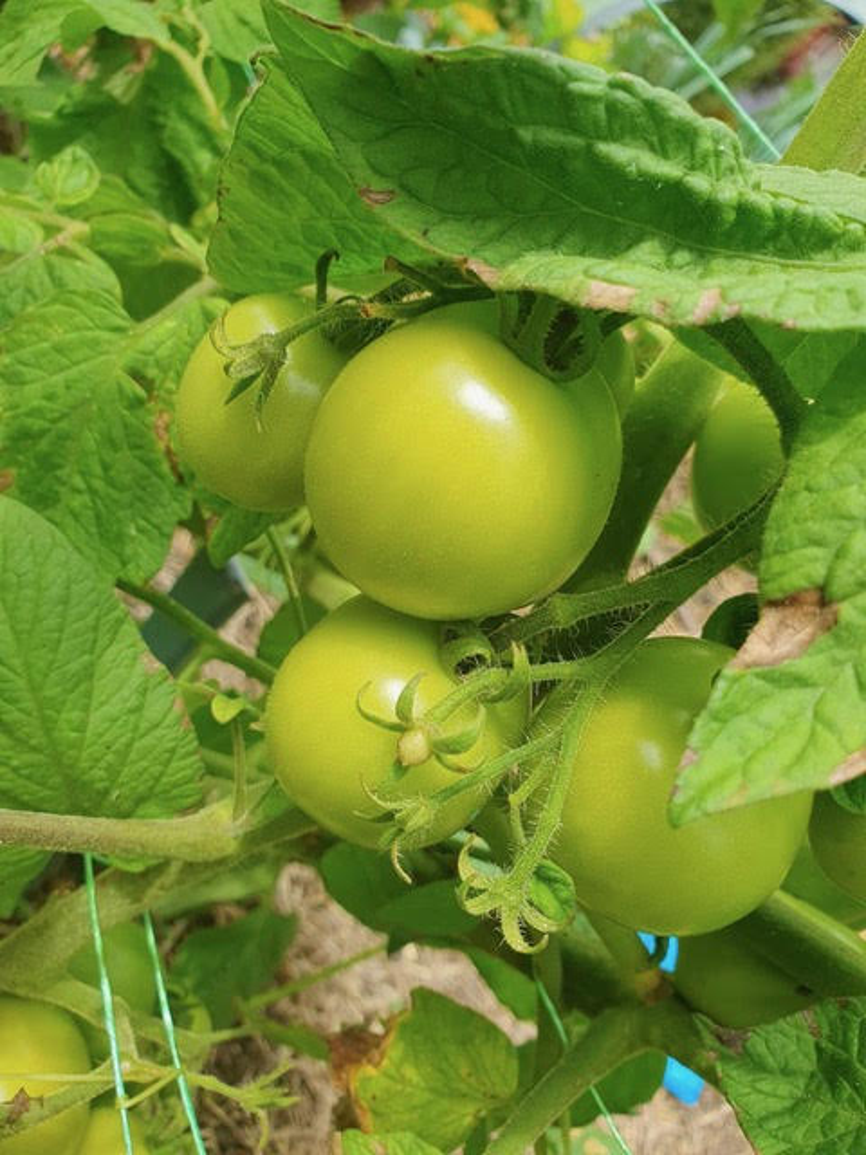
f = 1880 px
the large green tomato located at x=460, y=470 width (real) ... 63 millimeters
the tomato cluster span across ... 123 millimeters
required jaw opening for the fuzzy green stem located at x=650, y=585 ... 9 millimeters
the fuzzy green stem located at x=650, y=585 observed depth ... 392 millimeters
